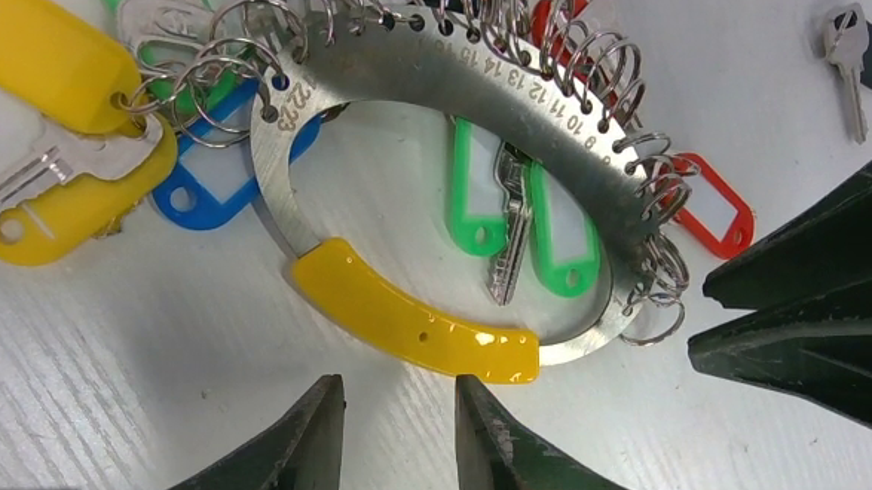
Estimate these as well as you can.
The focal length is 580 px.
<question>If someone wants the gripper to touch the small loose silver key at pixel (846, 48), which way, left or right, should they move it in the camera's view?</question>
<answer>Right</answer>
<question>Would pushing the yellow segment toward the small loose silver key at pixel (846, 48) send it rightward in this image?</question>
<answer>Yes</answer>
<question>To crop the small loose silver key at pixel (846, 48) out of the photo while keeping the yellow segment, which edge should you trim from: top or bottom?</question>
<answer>Top</answer>
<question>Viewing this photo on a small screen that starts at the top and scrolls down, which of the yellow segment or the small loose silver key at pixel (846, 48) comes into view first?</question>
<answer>The small loose silver key</answer>
